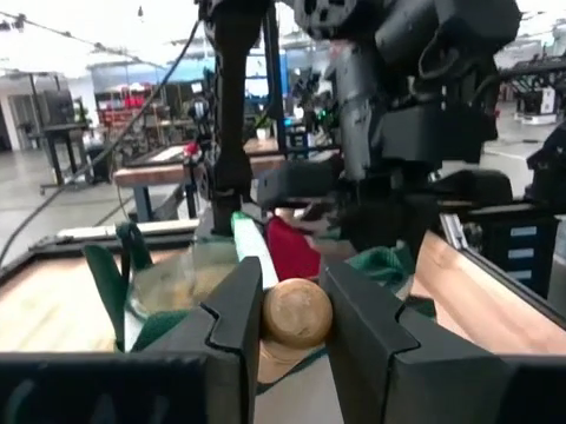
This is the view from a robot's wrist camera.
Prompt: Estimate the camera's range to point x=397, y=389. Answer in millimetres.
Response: It's about 63 millimetres away.

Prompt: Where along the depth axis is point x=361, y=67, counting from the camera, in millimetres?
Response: Roughly 299 millimetres.

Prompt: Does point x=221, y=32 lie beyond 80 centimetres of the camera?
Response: no

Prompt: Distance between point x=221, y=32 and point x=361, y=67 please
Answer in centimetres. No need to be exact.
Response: 30 centimetres or so.

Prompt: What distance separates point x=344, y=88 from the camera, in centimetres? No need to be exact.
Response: The depth is 31 centimetres.

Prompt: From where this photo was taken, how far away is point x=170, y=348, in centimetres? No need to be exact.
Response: It's roughly 6 centimetres from the lens.

